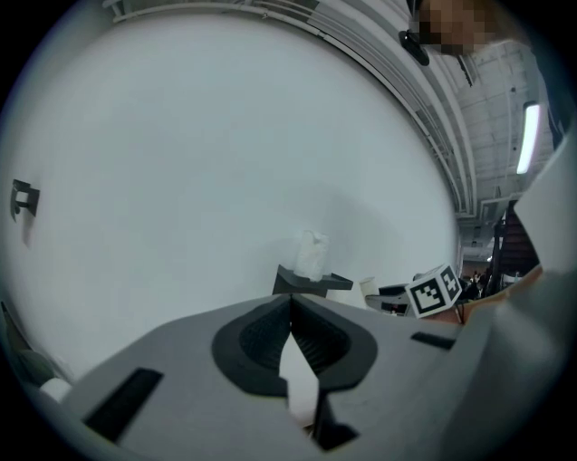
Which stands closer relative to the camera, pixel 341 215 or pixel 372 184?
pixel 341 215

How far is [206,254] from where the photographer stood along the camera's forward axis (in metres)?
0.264

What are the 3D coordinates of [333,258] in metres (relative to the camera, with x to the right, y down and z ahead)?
(0.133, 0.083, 0.385)

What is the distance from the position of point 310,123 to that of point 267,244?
1.292 feet

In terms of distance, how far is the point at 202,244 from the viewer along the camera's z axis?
0.260 metres

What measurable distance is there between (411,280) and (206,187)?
104.8cm

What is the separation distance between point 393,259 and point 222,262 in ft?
2.181

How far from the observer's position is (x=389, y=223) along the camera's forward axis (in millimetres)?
506

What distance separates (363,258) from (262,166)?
1.416ft

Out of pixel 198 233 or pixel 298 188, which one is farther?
pixel 298 188

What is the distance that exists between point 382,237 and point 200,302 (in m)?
0.629

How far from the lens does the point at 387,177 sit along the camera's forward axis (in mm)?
512

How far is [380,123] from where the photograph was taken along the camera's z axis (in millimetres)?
542

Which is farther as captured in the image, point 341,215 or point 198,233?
point 341,215

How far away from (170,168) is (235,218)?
0.190 m

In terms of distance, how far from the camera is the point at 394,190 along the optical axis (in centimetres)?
53.3

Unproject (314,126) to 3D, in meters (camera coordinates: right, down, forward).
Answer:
(0.085, -0.335, 0.371)

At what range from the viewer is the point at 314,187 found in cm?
36.3

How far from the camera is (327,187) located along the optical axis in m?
0.379

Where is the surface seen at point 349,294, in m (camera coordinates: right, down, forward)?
(0.201, 0.214, 0.408)

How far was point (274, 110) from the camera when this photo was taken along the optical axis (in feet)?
1.058
